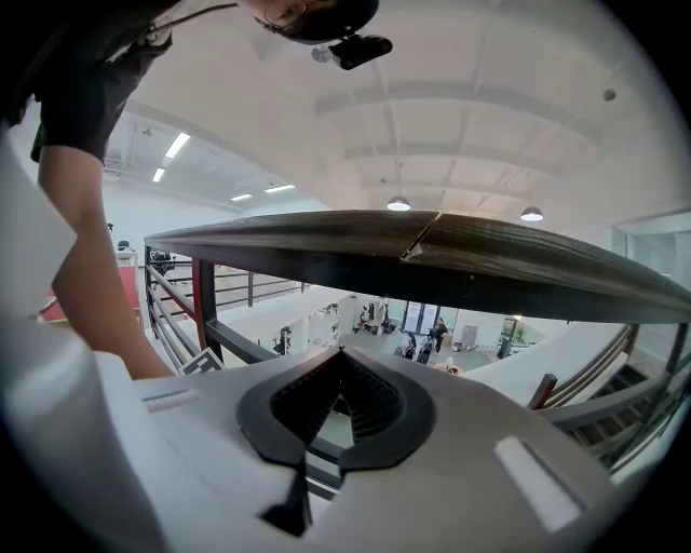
1. Please report the distance between the lens and the point at (312, 132). Give it in m.
approx. 2.17 m
2. What's the depth to the point at (405, 204)? Give it in m.
approx. 2.75 m
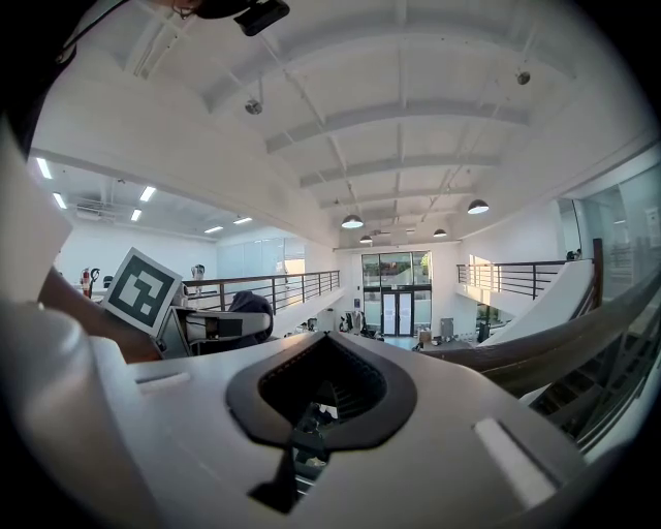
3. Please report the distance between the lens and the point at (201, 186). Give it in m.
approx. 1.47 m
4. What's the depth to the point at (405, 284)? Give it in m.
approx. 6.38 m
